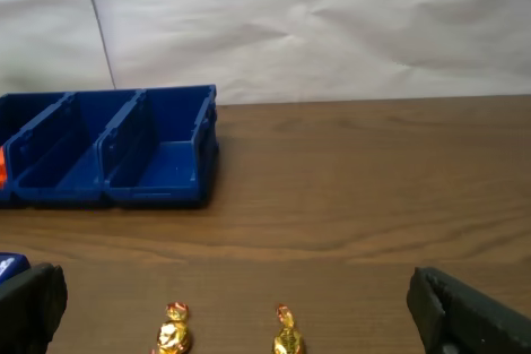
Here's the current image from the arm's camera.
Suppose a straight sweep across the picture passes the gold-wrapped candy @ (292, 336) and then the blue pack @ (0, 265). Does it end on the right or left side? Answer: left
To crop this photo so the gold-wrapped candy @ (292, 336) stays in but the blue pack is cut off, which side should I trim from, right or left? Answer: left
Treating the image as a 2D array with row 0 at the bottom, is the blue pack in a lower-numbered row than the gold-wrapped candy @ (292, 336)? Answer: no
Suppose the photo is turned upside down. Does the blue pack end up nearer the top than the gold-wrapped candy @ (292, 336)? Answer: no
